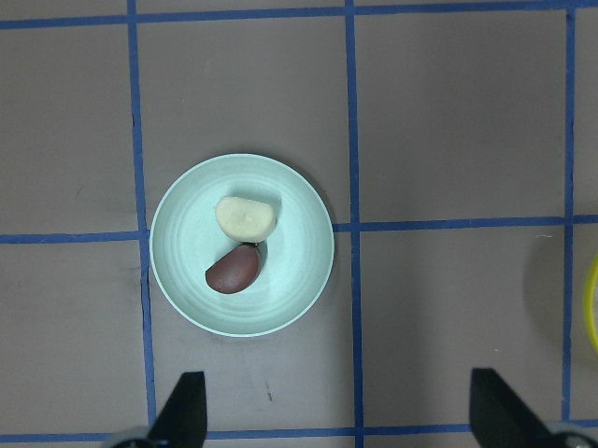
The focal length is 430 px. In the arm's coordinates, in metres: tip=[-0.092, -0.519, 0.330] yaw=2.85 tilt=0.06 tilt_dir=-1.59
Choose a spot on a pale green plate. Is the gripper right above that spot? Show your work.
Pale green plate: pixel (305, 252)
Where the gripper would land: (317, 261)
Offset right in the image ≈ -0.013 m
Offset up in the image ≈ 0.010 m
Image right, in the arm's axes = (cos(yaw), sin(yaw)) = (cos(2.85), sin(2.85)) = (-0.958, 0.287)
Image up, in the arm's axes = (-sin(yaw), cos(yaw)) = (-0.287, -0.958)
Move = offset right × image right + offset up × image up = -0.013 × (-0.958, 0.287) + 0.010 × (-0.287, -0.958) = (0.010, -0.013) m
Goal = tip + move = (-0.092, -0.519) + (0.010, -0.013) = (-0.082, -0.532) m
Length of the move = √(0.010² + (-0.013)²) = 0.016 m
Lined up (within 0.02 m)? 0.016 < 0.02, so yes
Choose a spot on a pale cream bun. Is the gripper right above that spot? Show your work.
Pale cream bun: pixel (246, 217)
Where the gripper would land: (317, 261)
Offset right in the image ≈ -0.074 m
Offset up in the image ≈ 0.051 m
Image right, in the arm's axes = (cos(yaw), sin(yaw)) = (cos(2.85), sin(2.85)) = (-0.958, 0.287)
Image up, in the arm's axes = (-sin(yaw), cos(yaw)) = (-0.287, -0.958)
Move = offset right × image right + offset up × image up = -0.074 × (-0.958, 0.287) + 0.051 × (-0.287, -0.958) = (0.056, -0.070) m
Goal = tip + move = (-0.092, -0.519) + (0.056, -0.070) = (-0.036, -0.589) m
Length of the move = √(0.056² + (-0.070)²) = 0.090 m
Lined up (within 0.02 m)? 0.090 ≥ 0.02, so no
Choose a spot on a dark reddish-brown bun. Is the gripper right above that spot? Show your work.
Dark reddish-brown bun: pixel (233, 269)
Where the gripper would land: (317, 261)
Offset right in the image ≈ -0.088 m
Offset up in the image ≈ -0.002 m
Image right, in the arm's axes = (cos(yaw), sin(yaw)) = (cos(2.85), sin(2.85)) = (-0.958, 0.287)
Image up, in the arm's axes = (-sin(yaw), cos(yaw)) = (-0.287, -0.958)
Move = offset right × image right + offset up × image up = -0.088 × (-0.958, 0.287) + (-0.002) × (-0.287, -0.958) = (0.085, -0.023) m
Goal = tip + move = (-0.092, -0.519) + (0.085, -0.023) = (-0.007, -0.542) m
Length of the move = √(0.085² + (-0.023)²) = 0.088 m
Lined up (within 0.02 m)? 0.088 ≥ 0.02, so no
